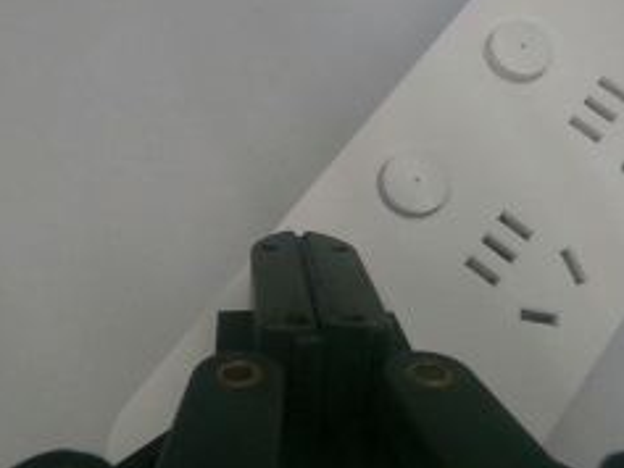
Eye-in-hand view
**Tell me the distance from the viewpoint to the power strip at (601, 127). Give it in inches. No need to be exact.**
That's 5 inches.

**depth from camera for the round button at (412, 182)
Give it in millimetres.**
I'd estimate 123 millimetres.

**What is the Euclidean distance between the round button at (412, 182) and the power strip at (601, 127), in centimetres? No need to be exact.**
~5 centimetres

